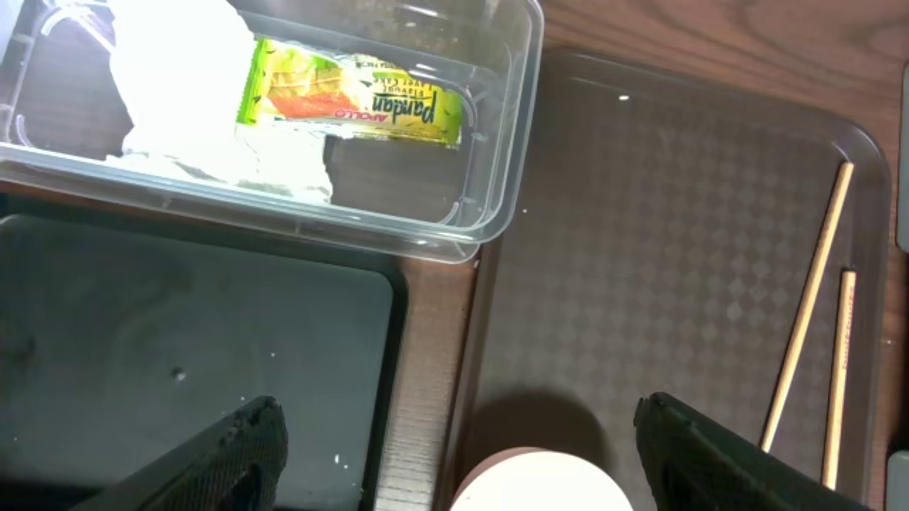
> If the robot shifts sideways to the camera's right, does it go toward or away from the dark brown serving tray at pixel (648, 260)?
Toward.
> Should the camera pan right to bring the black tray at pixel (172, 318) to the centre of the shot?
No.
